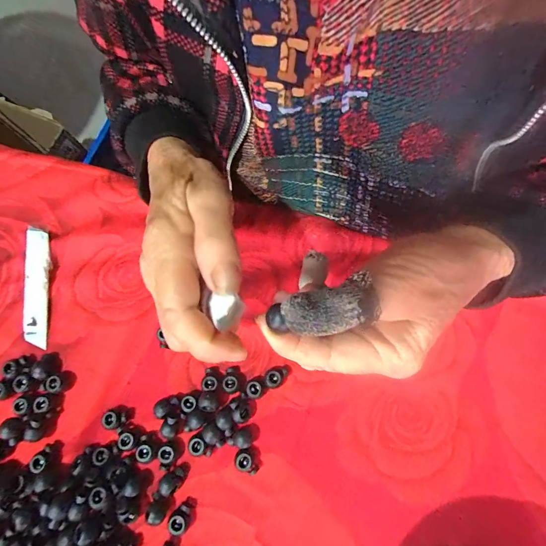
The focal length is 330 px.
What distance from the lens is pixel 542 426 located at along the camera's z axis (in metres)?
0.25

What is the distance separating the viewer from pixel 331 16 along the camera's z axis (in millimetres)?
144

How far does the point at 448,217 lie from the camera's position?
0.23 meters

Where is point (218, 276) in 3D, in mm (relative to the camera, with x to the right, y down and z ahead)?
(-27, 2, 161)

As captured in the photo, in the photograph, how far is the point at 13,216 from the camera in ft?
1.00

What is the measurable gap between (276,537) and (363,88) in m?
0.30

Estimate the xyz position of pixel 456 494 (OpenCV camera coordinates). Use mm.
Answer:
(134, 162, 240)

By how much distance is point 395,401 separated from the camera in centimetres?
25.6

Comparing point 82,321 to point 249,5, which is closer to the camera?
point 249,5

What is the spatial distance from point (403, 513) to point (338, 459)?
0.06 m

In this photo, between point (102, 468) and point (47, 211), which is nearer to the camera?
point (102, 468)

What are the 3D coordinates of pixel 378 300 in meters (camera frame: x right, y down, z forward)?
(0.052, 0.013, 0.160)

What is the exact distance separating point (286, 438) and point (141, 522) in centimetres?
12.1

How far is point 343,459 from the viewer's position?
24.6 centimetres

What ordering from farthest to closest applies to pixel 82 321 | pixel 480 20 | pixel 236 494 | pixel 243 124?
1. pixel 82 321
2. pixel 236 494
3. pixel 243 124
4. pixel 480 20

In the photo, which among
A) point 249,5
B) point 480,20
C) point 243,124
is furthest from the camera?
point 243,124

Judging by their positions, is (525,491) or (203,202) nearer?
(203,202)

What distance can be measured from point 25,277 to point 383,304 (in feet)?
0.96

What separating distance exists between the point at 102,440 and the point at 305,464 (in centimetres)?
16.0

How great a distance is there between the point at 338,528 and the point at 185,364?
16.4 cm

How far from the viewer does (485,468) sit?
0.799ft

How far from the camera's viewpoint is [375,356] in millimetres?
169

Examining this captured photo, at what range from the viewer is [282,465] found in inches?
9.74
